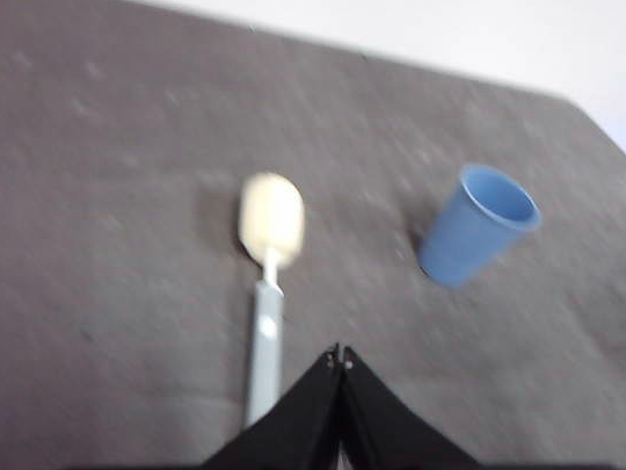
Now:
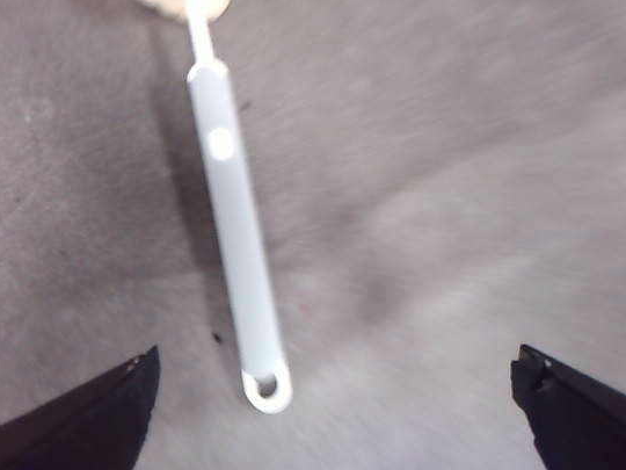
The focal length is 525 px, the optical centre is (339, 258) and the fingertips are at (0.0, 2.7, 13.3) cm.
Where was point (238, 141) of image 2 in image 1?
[278, 330]
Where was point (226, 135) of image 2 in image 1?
[272, 325]
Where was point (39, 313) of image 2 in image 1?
[120, 397]
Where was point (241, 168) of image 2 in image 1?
[276, 347]
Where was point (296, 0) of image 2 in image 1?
[326, 272]
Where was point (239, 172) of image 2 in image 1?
[274, 347]
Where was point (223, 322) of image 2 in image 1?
[236, 437]
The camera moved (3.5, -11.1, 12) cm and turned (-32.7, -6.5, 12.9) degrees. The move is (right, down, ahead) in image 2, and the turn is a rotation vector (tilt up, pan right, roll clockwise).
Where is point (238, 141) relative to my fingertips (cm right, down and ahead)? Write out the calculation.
Match in image 1: (278, 330)
Lens distortion: small
With the camera's turn undone = (278, 330) rotated by (32.7, 6.5, -12.9) degrees = (319, 24)
Disparity in y = 24 - 141 = -117 px
Pixels from centre = 24 - 258 = -234 px
Depth = (focal length · move down - pixels from centre · move ahead) / disparity = (525 · (-11.1) - (-234) · 12) / (-117) = (-5827.5 - (-2808)) / (-117) = -3019.5 / (-117) = 25.8 cm
Right of the camera = (x - centre x) · depth / focal length = (238 - 339) · 25.8 / 525 = -5.0 cm
Down from the camera = (y - centre y) · depth / focal length = (141 - 258) · 25.8 / 525 = -5.7 cm
From the fingertips = (right, down, depth) - fingertips = (-5.0, -5.7, 25.8) - (0.0, 2.7, 13.3) = (-5.0, -8.4, 12.5) cm
Between the fingers? no
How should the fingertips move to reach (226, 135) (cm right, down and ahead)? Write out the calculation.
Match in image 1: (272, 325)
Lens distortion: small
With the camera's turn undone = (272, 325) rotated by (32.7, 6.5, -12.9) degrees = (311, 20)
Disparity in y = 20 - 135 = -115 px
Pixels from centre = 20 - 258 = -238 px
Depth = (focal length · move down - pixels from centre · move ahead) / disparity = (525 · (-11.1) - (-238) · 12) / (-115) = (-5827.5 - (-2856)) / (-115) = -2971.5 / (-115) = 25.8 cm
Right of the camera = (x - centre x) · depth / focal length = (226 - 339) · 25.8 / 525 = -5.6 cm
Down from the camera = (y - centre y) · depth / focal length = (135 - 258) · 25.8 / 525 = -6.0 cm
From the fingertips = (right, down, depth) - fingertips = (-5.6, -6.0, 25.8) - (0.0, 2.7, 13.3) = (-5.6, -8.7, 12.5) cm
Between the fingers? no
